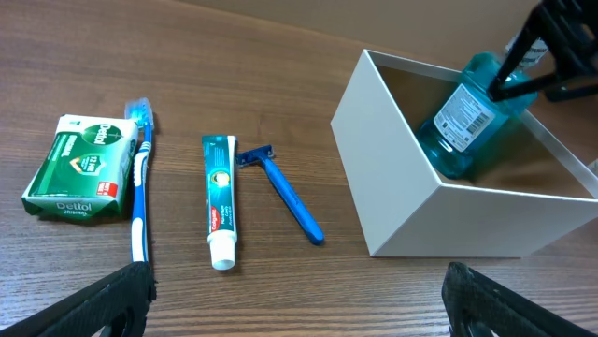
Say whether the spot at pixel (541,213) sits closer to the lens than the spot at pixel (472,265) does. True or false?
=> true
From the camera, how far is the spot at pixel (573,47)? Round it. Spell it out.
=> eight inches
What's the depth to the spot at pixel (291,162)? Round it. Spell it out.
=> thirteen inches
